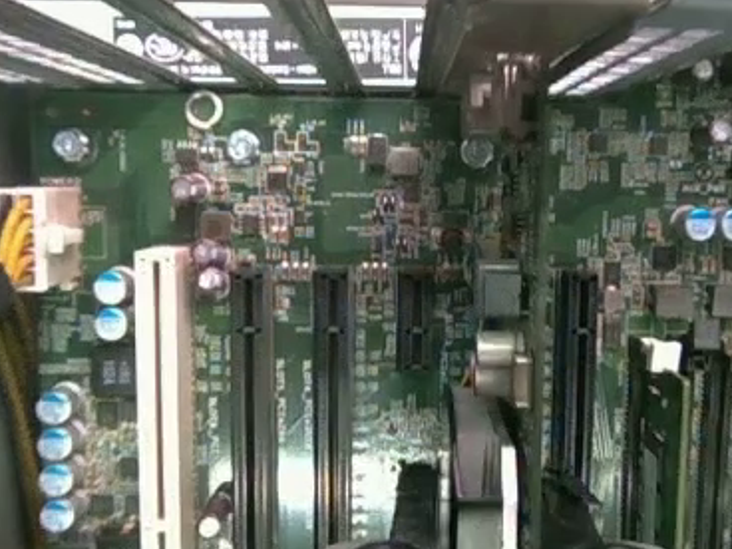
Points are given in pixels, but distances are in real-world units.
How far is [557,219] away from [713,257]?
0.042 meters

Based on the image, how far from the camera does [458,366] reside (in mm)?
201

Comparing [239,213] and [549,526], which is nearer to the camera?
[549,526]

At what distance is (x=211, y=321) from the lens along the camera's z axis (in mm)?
202

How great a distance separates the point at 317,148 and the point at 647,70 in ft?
0.277

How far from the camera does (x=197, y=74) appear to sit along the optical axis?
174 mm

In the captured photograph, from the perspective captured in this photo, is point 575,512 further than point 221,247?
No

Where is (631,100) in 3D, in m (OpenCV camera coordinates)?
(0.067, -0.044, 0.191)

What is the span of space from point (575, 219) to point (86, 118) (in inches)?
4.88

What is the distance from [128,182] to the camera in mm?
200

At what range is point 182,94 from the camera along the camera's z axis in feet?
0.646

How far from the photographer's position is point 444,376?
201 mm

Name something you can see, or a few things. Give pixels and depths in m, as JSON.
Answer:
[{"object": "gpu", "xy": [484, 530], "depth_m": 0.125}, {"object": "green motherboard", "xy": [357, 191], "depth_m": 0.198}]

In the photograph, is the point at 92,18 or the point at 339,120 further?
the point at 339,120

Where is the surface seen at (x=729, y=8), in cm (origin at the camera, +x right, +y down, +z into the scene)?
(4.3, -3.1, 8.7)

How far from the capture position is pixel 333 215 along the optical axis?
0.199 metres

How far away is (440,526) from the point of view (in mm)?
125

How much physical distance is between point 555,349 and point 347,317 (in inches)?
2.11
